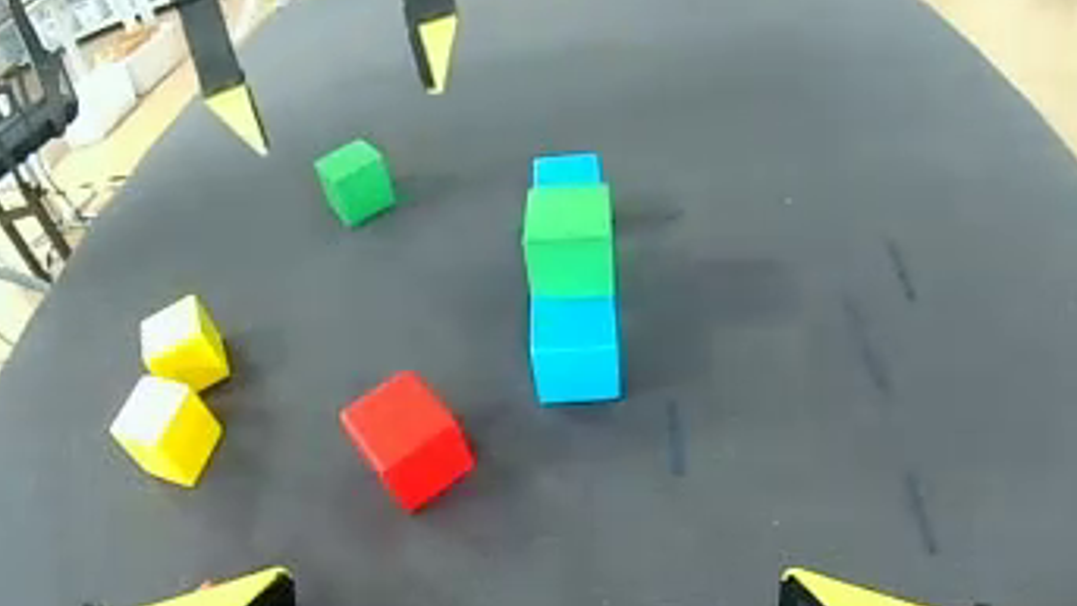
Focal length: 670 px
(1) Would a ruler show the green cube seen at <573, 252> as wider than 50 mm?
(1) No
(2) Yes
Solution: (1)
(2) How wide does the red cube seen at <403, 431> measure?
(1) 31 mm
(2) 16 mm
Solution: (1)
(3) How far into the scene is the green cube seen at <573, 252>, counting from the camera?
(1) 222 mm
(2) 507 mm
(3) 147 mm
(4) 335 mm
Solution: (1)
